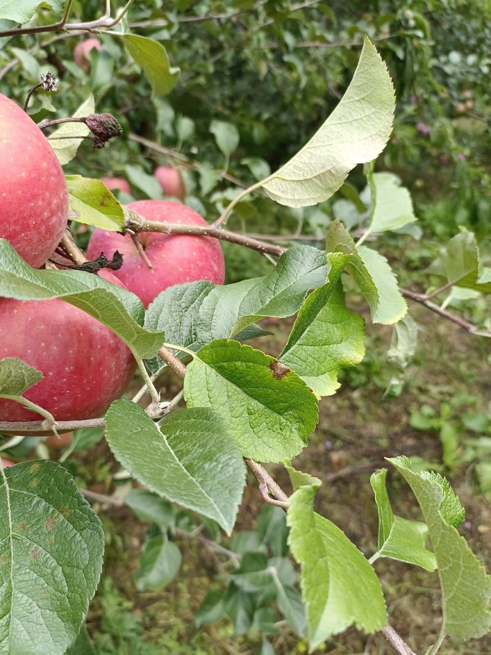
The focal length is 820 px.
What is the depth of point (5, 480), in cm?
37.9
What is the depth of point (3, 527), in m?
0.359
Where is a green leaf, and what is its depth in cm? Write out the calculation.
Position in the image: (331, 573)
Endpoints: (289, 467), (366, 632)
Apparent span = sqrt((366 - 289)^2 + (632 - 467)^2) = 182 px
Actual span ≈ 6.8 cm
Distance from the camera = focal length * actual span / apparent span = 820 * 6.8 / 182 = 30.6 cm
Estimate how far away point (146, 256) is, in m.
0.461
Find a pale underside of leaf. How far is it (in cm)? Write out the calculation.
Position in the image: (341, 138)
Endpoints: (288, 205), (388, 72)
Apparent span = sqrt((388 - 288)^2 + (205 - 72)^2) = 166 px
Actual span ≈ 9.1 cm
Distance from the camera = focal length * actual span / apparent span = 820 * 9.1 / 166 = 45.0 cm
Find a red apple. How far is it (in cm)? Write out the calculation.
Position in the image: (161, 251)
Endpoints: (88, 245), (222, 255)
Apparent span = sqrt((222 - 88)^2 + (255 - 245)^2) = 134 px
Actual span ≈ 7.7 cm
Distance from the camera = focal length * actual span / apparent span = 820 * 7.7 / 134 = 47.1 cm
